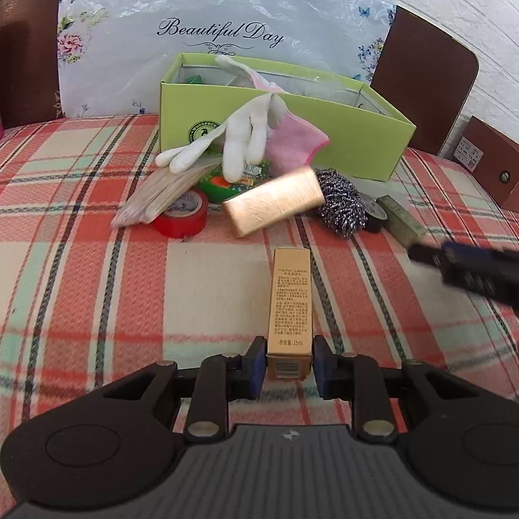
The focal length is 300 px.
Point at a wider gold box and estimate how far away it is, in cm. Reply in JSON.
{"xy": [274, 202], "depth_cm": 22.4}
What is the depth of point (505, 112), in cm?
47.8
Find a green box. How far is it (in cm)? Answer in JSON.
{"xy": [334, 132], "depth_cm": 28.6}
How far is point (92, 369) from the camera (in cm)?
13.9
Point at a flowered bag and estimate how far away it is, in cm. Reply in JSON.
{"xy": [214, 44], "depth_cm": 30.8}
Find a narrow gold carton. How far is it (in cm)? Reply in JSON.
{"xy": [290, 304], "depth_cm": 14.7}
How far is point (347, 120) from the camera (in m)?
0.28
